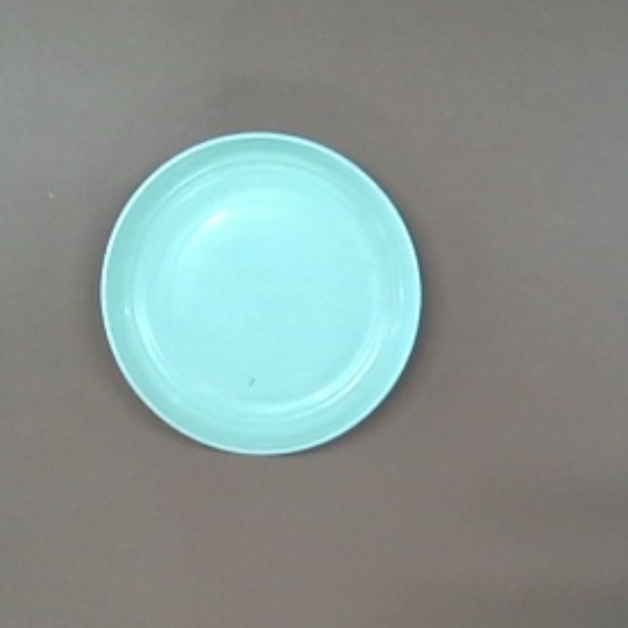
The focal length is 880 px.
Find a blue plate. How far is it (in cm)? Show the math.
Position in the image: (261, 277)
Edges: (261, 134), (261, 454)
Apparent size = 454 − 134 = 320 px
Real size ≈ 19.8 cm
Distance from the camera = focal length × real size ÷ apparent size = 880 × 19.8 ÷ 320 = 54.5 cm
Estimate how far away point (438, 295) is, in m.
0.569
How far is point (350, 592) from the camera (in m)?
0.610
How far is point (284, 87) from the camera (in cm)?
54.4
